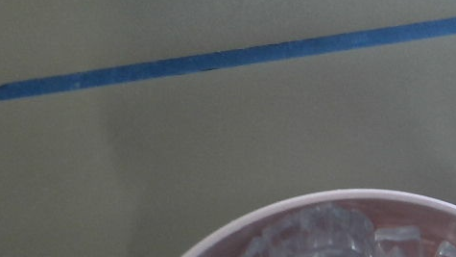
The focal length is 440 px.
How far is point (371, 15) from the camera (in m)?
0.268
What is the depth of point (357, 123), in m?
0.266
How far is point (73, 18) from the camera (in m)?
0.263
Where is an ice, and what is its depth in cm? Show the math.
Pixel: (398, 249)
Edges: (374, 248), (421, 248)
Apparent size = 421 − 374 = 47 px
True size ≈ 2.3 cm
Depth = focal length × true size / apparent size = 440 × 2.3 / 47 = 21.5 cm
